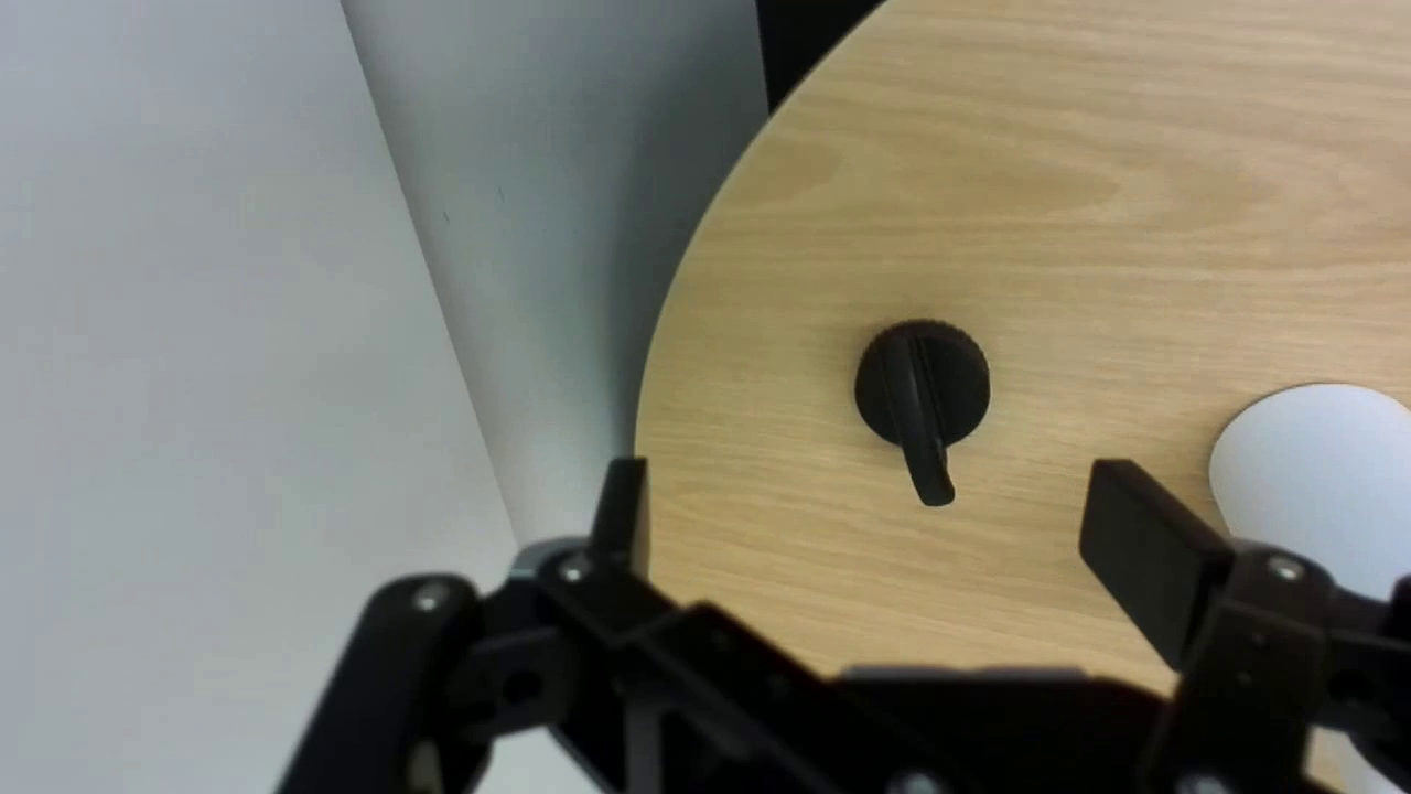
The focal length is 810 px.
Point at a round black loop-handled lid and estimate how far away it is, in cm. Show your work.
Position in the image: (923, 371)
Opposite edges: (856, 385), (975, 428)
Size in pixels = √((975 − 856)² + (428 − 385)²) = 127 px
True size ≈ 6.5 cm
Distance = focal length × true size / size in pixels = 810 × 6.5 / 127 = 41.5 cm
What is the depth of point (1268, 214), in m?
0.355
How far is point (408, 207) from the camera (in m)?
0.443
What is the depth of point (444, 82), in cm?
42.3
